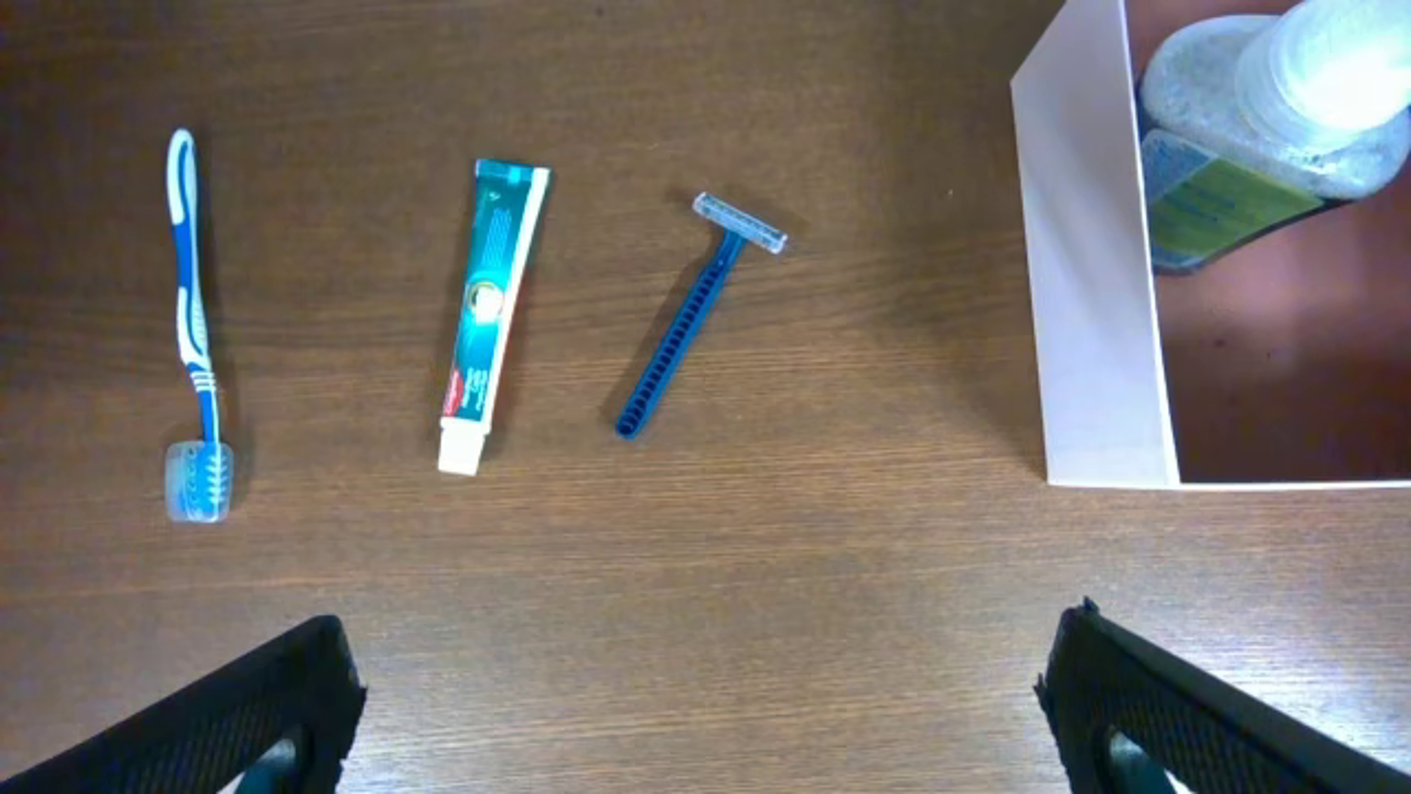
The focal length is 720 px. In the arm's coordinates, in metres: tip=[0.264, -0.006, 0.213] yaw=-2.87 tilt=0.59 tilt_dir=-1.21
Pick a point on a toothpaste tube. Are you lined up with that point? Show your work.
Toothpaste tube: pixel (512, 186)
Spot straight below the gripper: (732, 543)
Error right in the image ≈ -0.103 m
Error up in the image ≈ 0.162 m
Image right, in the arm's axes = (cos(yaw), sin(yaw)) = (cos(-2.87), sin(-2.87)) = (-0.963, -0.268)
Image up, in the arm's axes = (-sin(yaw), cos(yaw)) = (0.268, -0.963)
Move = error right × image right + error up × image up = -0.103 × (-0.963, -0.268) + 0.162 × (0.268, -0.963) = (0.143, -0.128) m
New position = tip + move = (0.264, -0.006) + (0.143, -0.128) = (0.407, -0.134) m
Length of the move = √(0.143² + (-0.128)²) = 0.192 m
Lined up (within 0.02 m)? 0.192 ≥ 0.02, so no
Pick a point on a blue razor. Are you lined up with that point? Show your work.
Blue razor: pixel (746, 230)
Spot straight below the gripper: (732, 543)
Error right in the image ≈ 0.005 m
Error up in the image ≈ 0.138 m
Image right, in the arm's axes = (cos(yaw), sin(yaw)) = (cos(-2.87), sin(-2.87)) = (-0.963, -0.268)
Image up, in the arm's axes = (-sin(yaw), cos(yaw)) = (0.268, -0.963)
Move = error right × image right + error up × image up = 0.005 × (-0.963, -0.268) + 0.138 × (0.268, -0.963) = (0.032, -0.134) m
New position = tip + move = (0.264, -0.006) + (0.032, -0.134) = (0.296, -0.140) m
Length of the move = √(0.032² + (-0.134)²) = 0.138 m
Lined up (within 0.02 m)? 0.138 ≥ 0.02, so no
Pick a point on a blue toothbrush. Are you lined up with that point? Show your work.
Blue toothbrush: pixel (199, 459)
Spot straight below the gripper: (732, 543)
Error right in the image ≈ -0.239 m
Error up in the image ≈ 0.032 m
Image right, in the arm's axes = (cos(yaw), sin(yaw)) = (cos(-2.87), sin(-2.87)) = (-0.963, -0.268)
Image up, in the arm's axes = (-sin(yaw), cos(yaw)) = (0.268, -0.963)
Move = error right × image right + error up × image up = -0.239 × (-0.963, -0.268) + 0.032 × (0.268, -0.963) = (0.239, 0.033) m
New position = tip + move = (0.264, -0.006) + (0.239, 0.033) = (0.503, 0.027) m
Length of the move = √(0.239² + 0.033²) = 0.241 m
Lined up (within 0.02 m)? 0.241 ≥ 0.02, so no
